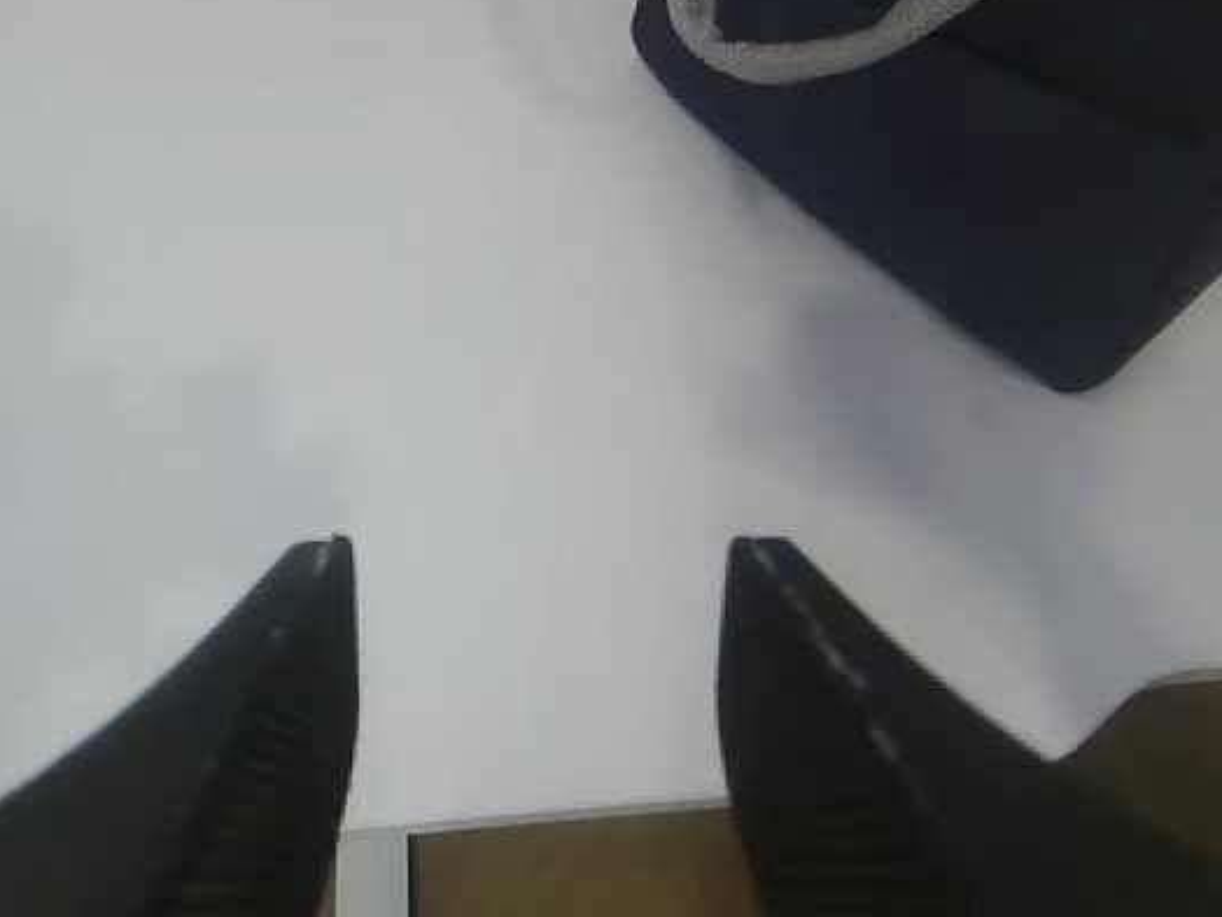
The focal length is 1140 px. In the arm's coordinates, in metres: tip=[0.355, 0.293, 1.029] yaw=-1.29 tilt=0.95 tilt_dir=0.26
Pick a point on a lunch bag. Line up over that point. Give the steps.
Lunch bag: at (987, 127)
Spot straight below the gripper: (502, 901)
Offset right in the image ~ 0.139 m
Offset up in the image ~ 0.197 m
Image right, in the arm's axes = (cos(yaw), sin(yaw)) = (cos(-1.29), sin(-1.29)) = (0.277, -0.961)
Image up, in the arm's axes = (-sin(yaw), cos(yaw)) = (0.961, 0.277)
Move = offset right * image right + offset up * image up = 0.139 * (0.277, -0.961) + 0.197 * (0.961, 0.277) = (0.228, -0.079) m
New position = tip + move = (0.355, 0.293) + (0.228, -0.079) = (0.583, 0.214) m
Distance to move = sqrt(0.228**2 + (-0.079)**2) = 0.241 m
Lined up before moving (within 0.02 m)? 0.241 >= 0.02, so no
